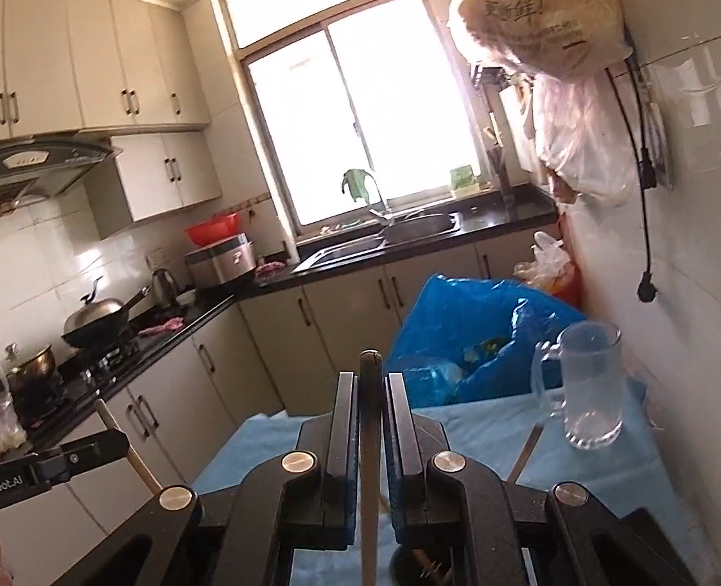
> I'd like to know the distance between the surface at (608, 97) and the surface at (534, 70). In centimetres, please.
Roughly 14.6 centimetres.
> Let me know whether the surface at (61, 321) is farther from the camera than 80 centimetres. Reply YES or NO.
YES
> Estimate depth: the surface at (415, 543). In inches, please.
Roughly 2.7 inches from the viewpoint.
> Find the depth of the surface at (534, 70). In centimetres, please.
44.4 centimetres from the camera.
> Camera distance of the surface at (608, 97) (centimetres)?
Somewhere near 46.6 centimetres.
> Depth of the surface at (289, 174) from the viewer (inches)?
It's roughly 86.5 inches from the lens.
